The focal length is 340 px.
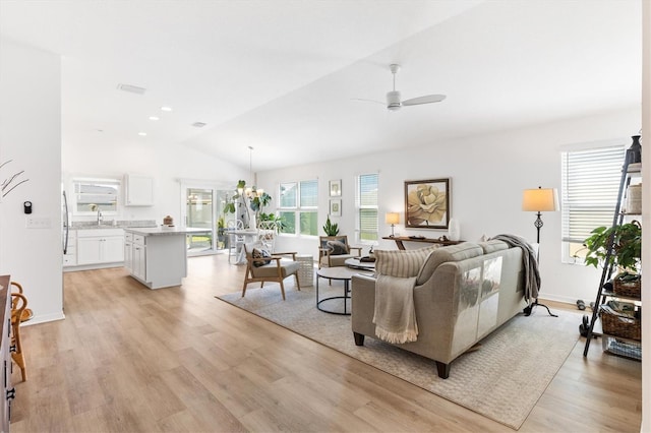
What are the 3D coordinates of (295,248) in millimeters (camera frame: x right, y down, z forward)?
(-792, 846, 8969)

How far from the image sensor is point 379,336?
2779 mm

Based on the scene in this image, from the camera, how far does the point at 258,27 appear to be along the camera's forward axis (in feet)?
10.6

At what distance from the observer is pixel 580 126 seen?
14.5ft

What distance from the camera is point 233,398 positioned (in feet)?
7.36

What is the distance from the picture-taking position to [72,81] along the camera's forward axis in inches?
184

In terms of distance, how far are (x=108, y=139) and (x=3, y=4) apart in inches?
201

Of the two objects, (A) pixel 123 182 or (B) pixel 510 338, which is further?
(A) pixel 123 182

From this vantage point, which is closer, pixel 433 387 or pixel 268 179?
pixel 433 387

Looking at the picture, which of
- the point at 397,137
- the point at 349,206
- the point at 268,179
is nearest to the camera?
the point at 397,137

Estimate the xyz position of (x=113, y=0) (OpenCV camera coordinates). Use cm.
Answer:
(-178, -181, 284)

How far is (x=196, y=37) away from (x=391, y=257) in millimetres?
2884

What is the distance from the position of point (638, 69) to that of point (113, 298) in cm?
675

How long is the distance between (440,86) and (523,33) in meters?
1.17

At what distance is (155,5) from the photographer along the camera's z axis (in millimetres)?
2904

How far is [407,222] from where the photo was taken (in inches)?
250

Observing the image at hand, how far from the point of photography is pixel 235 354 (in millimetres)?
2916

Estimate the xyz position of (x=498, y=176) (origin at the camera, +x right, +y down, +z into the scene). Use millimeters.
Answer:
(2636, -611, 5164)

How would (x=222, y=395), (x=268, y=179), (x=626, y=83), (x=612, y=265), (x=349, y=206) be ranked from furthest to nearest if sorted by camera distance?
(x=268, y=179) > (x=349, y=206) > (x=626, y=83) > (x=612, y=265) > (x=222, y=395)

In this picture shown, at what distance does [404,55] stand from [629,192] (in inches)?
94.9

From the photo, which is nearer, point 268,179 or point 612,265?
point 612,265

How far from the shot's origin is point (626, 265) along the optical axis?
2674 mm

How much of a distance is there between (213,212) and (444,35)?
25.1 ft
